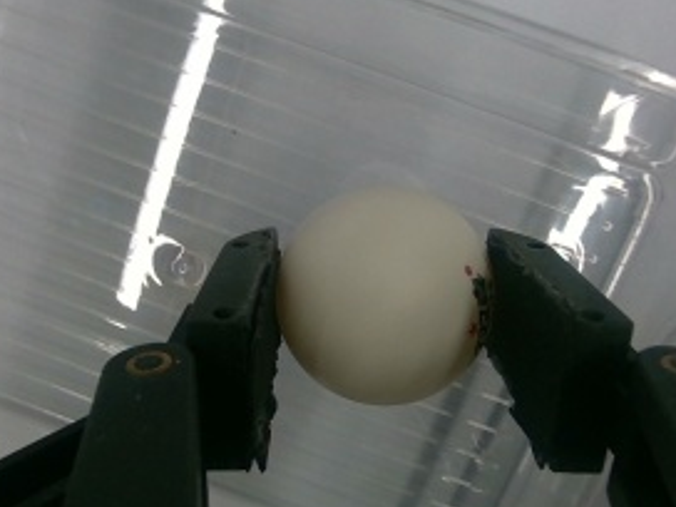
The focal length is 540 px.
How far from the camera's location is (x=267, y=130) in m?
0.166

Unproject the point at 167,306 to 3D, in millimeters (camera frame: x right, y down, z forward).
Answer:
(-57, 18, 181)

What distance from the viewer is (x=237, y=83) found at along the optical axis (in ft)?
0.538

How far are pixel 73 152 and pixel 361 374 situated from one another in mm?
140

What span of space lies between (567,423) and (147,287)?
147 mm

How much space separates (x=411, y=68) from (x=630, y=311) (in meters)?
0.103

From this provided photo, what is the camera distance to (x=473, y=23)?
156mm

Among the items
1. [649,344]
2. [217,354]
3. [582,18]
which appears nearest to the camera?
[217,354]

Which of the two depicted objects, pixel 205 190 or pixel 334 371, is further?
pixel 205 190

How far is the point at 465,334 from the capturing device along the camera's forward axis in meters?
0.080

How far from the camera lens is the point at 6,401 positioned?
196 millimetres

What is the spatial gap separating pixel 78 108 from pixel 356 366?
140mm

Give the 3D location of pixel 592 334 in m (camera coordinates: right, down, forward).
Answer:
(0.029, 0.009, 0.062)

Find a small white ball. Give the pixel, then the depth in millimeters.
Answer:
(381, 296), 77 millimeters

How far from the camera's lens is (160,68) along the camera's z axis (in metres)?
0.165

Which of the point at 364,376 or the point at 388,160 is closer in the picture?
the point at 364,376

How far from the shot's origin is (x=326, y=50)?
0.161m

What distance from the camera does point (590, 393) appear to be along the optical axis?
0.066 metres
